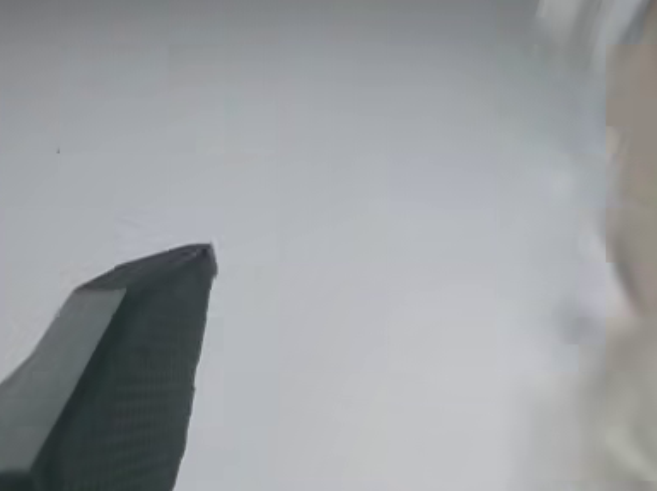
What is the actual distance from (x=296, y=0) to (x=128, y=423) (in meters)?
0.877

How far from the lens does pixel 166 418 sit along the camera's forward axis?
0.278ft

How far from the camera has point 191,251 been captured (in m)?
0.102

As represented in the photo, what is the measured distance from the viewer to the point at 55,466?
0.203ft

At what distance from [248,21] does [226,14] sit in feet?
0.107

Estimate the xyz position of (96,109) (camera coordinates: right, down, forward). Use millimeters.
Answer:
(-282, -167, 844)

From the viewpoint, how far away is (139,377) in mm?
75

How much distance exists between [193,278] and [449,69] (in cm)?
77.6

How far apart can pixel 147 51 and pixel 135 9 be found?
0.073 m

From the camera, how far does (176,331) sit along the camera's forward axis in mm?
86

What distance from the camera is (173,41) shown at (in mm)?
872

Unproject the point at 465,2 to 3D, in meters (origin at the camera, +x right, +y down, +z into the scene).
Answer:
(0.179, -0.318, 0.858)

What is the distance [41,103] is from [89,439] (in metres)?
0.878

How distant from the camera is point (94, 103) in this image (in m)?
0.849

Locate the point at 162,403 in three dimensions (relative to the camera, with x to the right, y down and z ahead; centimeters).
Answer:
(-2.0, 1.9, 8.3)

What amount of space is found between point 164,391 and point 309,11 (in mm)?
855

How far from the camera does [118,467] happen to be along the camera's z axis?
73mm

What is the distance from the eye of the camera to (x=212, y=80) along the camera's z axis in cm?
84.3
